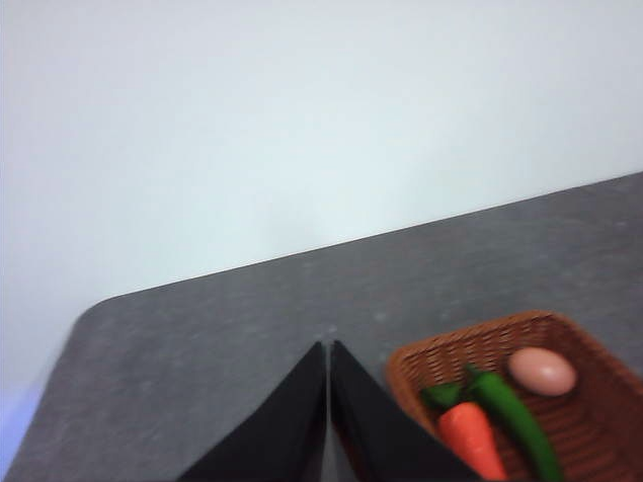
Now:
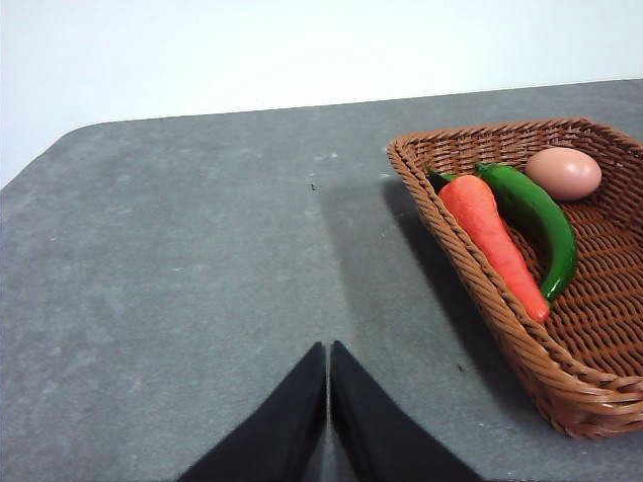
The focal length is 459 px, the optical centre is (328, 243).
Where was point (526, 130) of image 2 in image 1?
[503, 328]
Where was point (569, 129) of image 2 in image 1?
[540, 322]
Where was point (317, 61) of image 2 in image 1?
[302, 217]
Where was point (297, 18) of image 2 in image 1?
[279, 188]
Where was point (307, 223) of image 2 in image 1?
hidden
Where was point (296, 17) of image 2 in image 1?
[278, 187]
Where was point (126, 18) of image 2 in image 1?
[123, 215]
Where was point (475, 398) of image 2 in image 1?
out of view
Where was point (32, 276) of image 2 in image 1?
out of view
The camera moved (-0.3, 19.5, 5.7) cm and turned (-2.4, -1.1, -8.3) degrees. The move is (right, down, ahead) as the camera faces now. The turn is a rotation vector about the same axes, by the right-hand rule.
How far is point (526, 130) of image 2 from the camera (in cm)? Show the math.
Match in image 1: (503, 328)
Lens distortion: small
Without the rotation = (503, 328) rotated by (2.4, 1.1, 8.3) degrees = (499, 334)
Shift in y = 334 - 130 = 204 px
Pixels from centre = 334 - 243 = 91 px
Depth = (focal length · move down - pixels from centre · move ahead) / shift = (459 · 19.5 - 91 · 5.7) / 204 = (8950.5 - 518.7) / 204 = 8431.8 / 204 = 41.3 cm
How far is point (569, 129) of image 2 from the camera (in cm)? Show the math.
Match in image 1: (540, 322)
Lens distortion: small
Without the rotation = (540, 322) rotated by (2.4, 1.1, 8.3) degrees = (537, 333)
Shift in y = 333 - 129 = 204 px
Pixels from centre = 333 - 243 = 90 px
Depth = (focal length · move down - pixels from centre · move ahead) / shift = (459 · 19.5 - 90 · 5.7) / 204 = (8950.5 - 513) / 204 = 8437.5 / 204 = 41.4 cm
